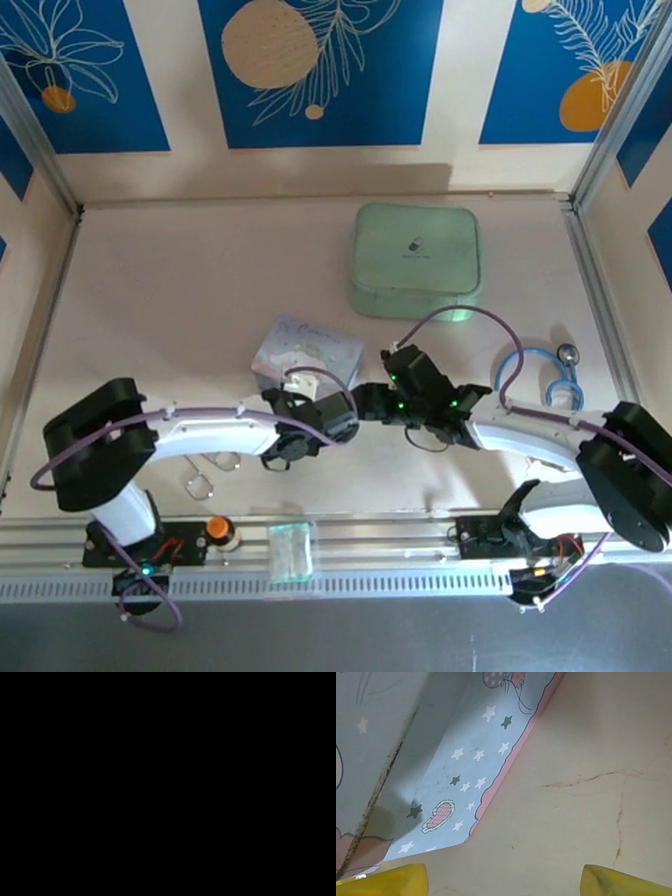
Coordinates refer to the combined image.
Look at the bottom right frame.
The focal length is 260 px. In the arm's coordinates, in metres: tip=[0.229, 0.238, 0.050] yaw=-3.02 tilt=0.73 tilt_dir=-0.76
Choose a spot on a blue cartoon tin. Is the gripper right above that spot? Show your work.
Blue cartoon tin: at (470, 745)
Where the gripper would land: (543, 857)
Offset right in the picture ≈ -0.012 m
Offset up in the picture ≈ 0.048 m
Picture right, in the arm's axes = (cos(yaw), sin(yaw)) = (cos(-3.02), sin(-3.02)) = (-0.993, -0.121)
Picture up, in the arm's axes = (-sin(yaw), cos(yaw)) = (0.121, -0.993)
Move = offset right × picture right + offset up × picture up = -0.012 × (-0.993, -0.121) + 0.048 × (0.121, -0.993) = (0.018, -0.046) m
New position = tip + move = (0.229, 0.238) + (0.018, -0.046) = (0.247, 0.192) m
Distance to move = √(0.018² + (-0.046)²) = 0.049 m
Lined up (within 0.02 m)? 0.049 ≥ 0.02, so no
